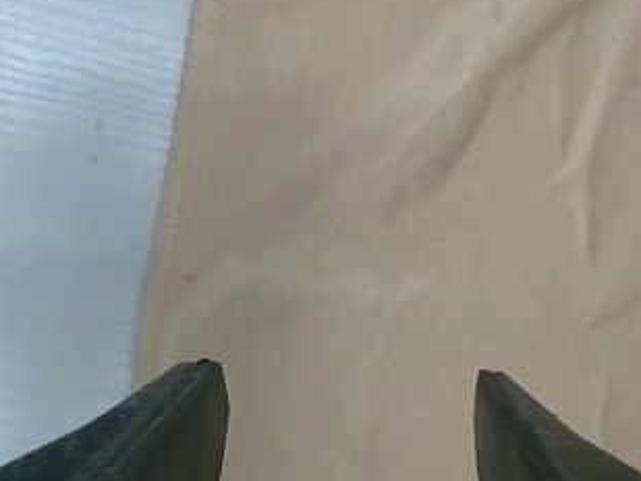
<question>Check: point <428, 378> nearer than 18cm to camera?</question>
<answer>no</answer>
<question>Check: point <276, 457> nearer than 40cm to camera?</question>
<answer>yes</answer>
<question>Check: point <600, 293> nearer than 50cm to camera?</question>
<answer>yes</answer>
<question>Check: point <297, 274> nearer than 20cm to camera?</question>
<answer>no</answer>
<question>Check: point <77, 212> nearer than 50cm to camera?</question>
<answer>yes</answer>
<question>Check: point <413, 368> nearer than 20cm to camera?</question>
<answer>no</answer>
